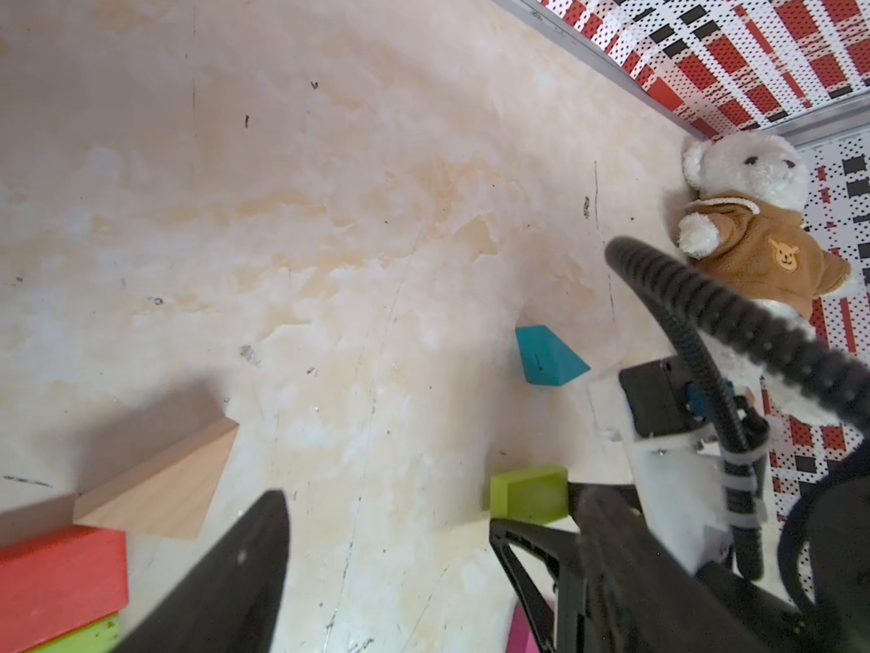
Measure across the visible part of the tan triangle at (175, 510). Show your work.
Real span ≈ 3.2 cm
Opposite edges: (148, 460), (191, 538)
Span in pixels = √((191 − 148)² + (538 − 460)²) = 89 px
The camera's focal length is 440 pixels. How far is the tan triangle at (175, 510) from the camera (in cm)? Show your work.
Depth = focal length × real span / span in pixels = 440 × 3.2 / 89 = 15.8 cm
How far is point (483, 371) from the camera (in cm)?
30.1
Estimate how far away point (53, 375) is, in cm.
17.0
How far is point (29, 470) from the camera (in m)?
0.162
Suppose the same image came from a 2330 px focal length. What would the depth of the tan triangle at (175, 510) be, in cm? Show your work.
Depth = focal length × real span / span in pixels = 2330 × 3.2 / 89 = 83.8 cm
